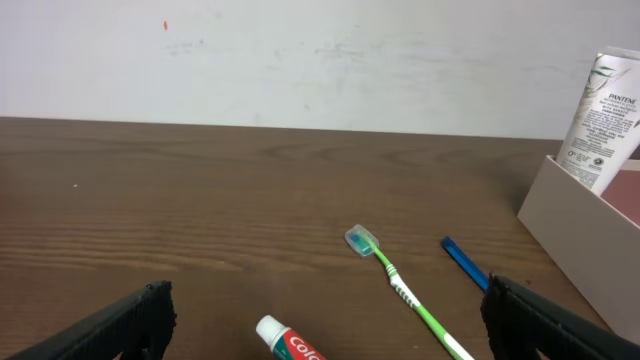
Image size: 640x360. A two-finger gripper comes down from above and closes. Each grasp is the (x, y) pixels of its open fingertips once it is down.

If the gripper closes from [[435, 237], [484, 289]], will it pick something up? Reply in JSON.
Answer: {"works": true}

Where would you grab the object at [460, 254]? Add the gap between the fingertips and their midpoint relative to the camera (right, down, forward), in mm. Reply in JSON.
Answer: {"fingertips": [[440, 238], [481, 286]], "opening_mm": 70, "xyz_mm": [145, 85, 342]}

